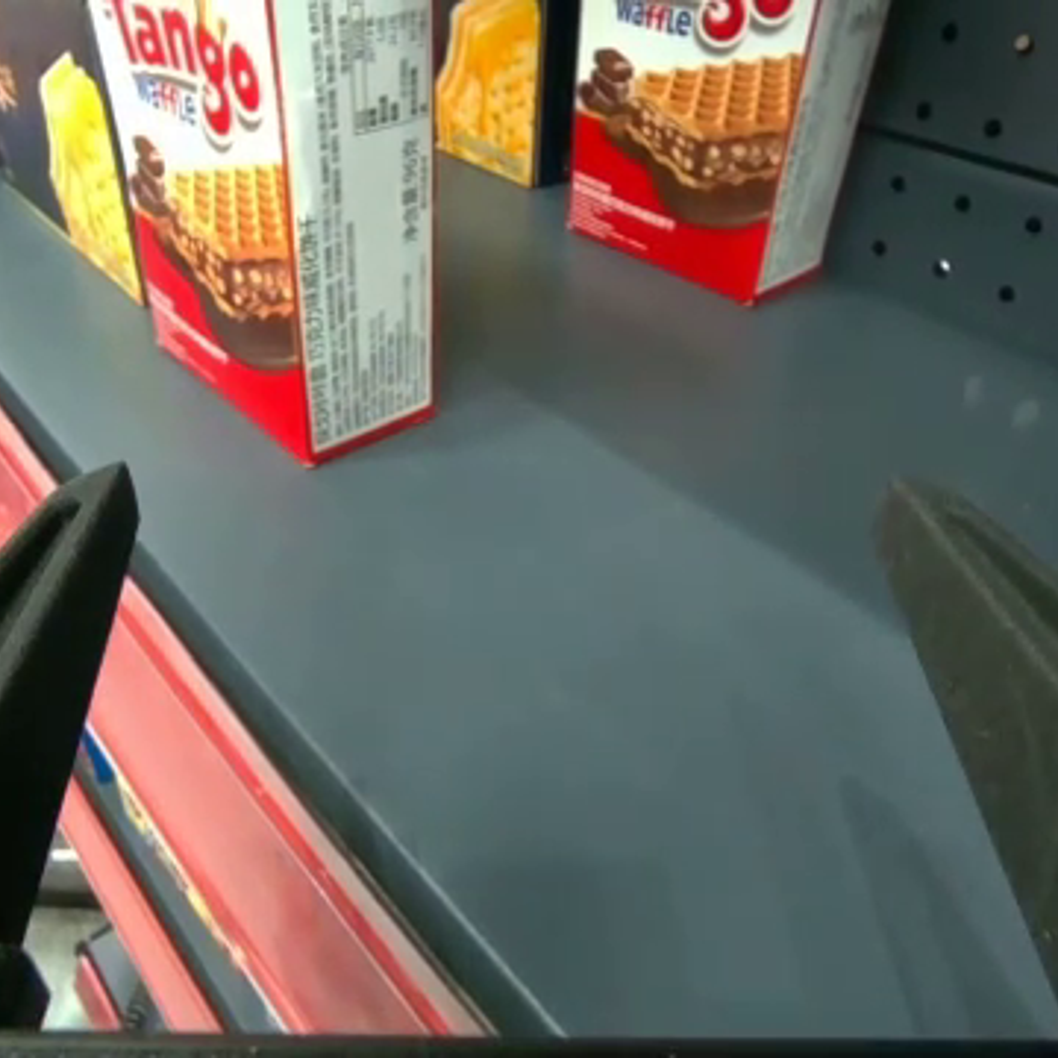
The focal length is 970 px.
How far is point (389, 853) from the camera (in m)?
0.184
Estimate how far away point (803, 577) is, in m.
0.244
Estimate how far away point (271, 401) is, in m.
0.277
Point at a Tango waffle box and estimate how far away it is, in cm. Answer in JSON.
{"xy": [724, 77], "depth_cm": 32.2}
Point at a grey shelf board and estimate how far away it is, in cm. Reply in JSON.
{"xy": [542, 630], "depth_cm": 22.9}
